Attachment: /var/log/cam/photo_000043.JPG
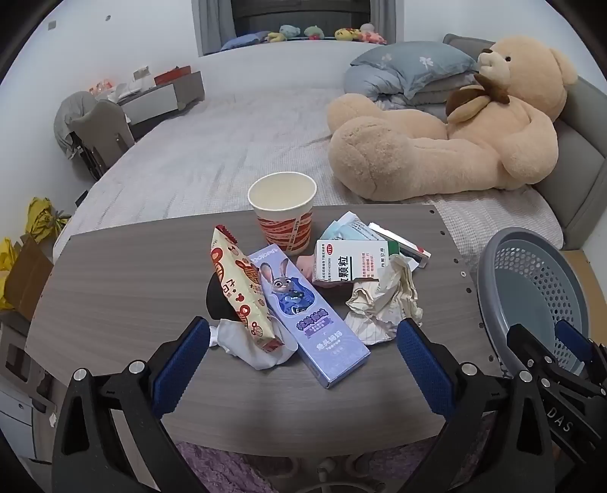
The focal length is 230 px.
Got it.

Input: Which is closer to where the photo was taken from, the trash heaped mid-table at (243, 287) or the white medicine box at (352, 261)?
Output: The trash heaped mid-table
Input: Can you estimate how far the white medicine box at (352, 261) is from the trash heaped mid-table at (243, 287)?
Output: 9.5 cm
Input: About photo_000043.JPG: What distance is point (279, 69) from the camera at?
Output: 124.4 cm
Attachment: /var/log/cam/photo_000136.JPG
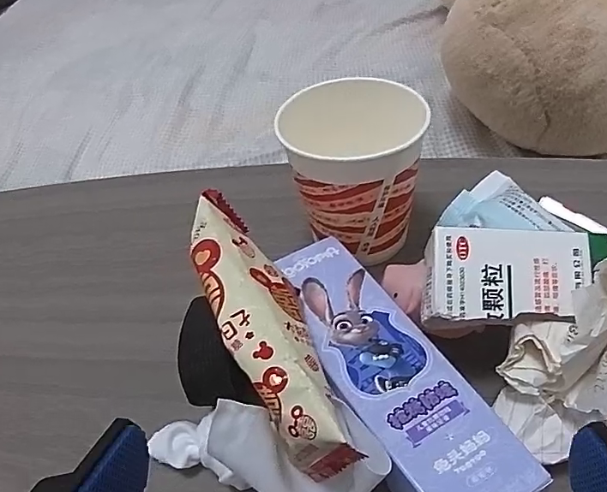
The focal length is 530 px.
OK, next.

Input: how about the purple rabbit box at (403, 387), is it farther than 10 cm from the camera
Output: Yep
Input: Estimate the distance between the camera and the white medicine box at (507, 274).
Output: 19.4 cm
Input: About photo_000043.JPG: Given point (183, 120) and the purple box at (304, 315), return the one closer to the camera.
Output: The purple box at (304, 315)
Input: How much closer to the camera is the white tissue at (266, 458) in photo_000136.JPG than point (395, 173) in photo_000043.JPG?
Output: 21.9 cm
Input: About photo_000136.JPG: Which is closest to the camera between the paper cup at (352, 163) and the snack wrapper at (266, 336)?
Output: The snack wrapper
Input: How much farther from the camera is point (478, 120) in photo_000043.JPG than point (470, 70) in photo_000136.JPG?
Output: 8.8 cm
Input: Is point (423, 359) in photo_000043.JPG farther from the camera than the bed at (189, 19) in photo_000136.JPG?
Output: Nope
